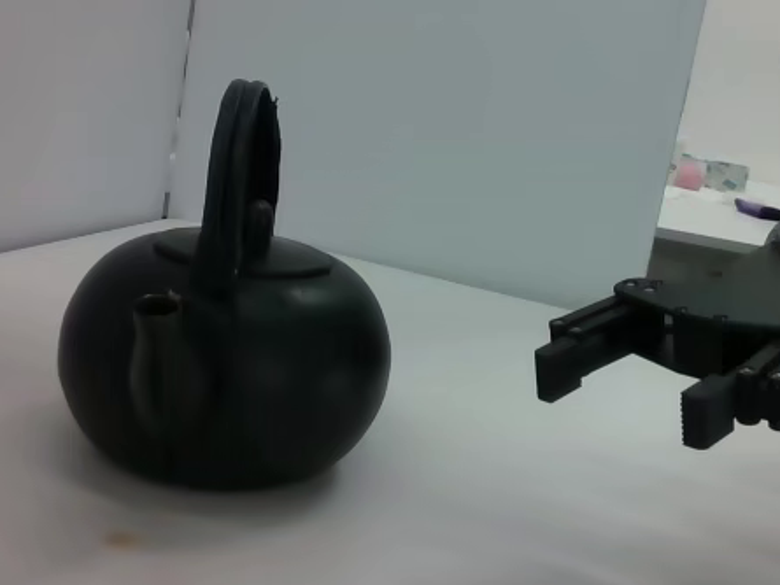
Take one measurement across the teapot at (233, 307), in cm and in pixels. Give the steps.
Actual size ≈ 12.0 cm
Endpoints: (140, 236), (374, 414)
Size in pixels = sqrt((374 - 140)^2 + (414 - 236)^2) = 294 px
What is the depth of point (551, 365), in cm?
35.9
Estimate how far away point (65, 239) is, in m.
0.784
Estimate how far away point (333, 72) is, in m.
0.848
